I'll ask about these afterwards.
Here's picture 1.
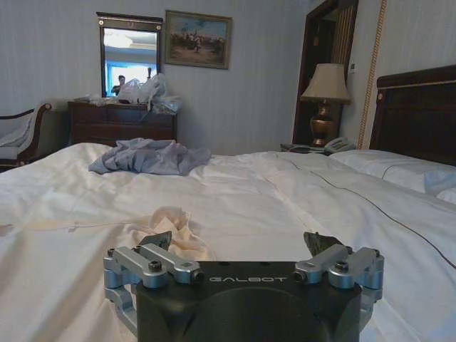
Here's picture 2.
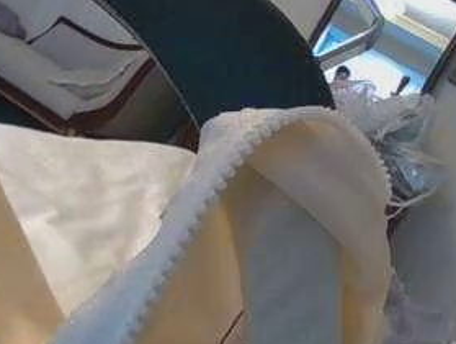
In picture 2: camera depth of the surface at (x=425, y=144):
133 inches
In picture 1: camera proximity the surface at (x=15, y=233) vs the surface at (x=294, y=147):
the surface at (x=15, y=233)
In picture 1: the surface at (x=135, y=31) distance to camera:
131 inches
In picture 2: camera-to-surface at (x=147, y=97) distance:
128 inches
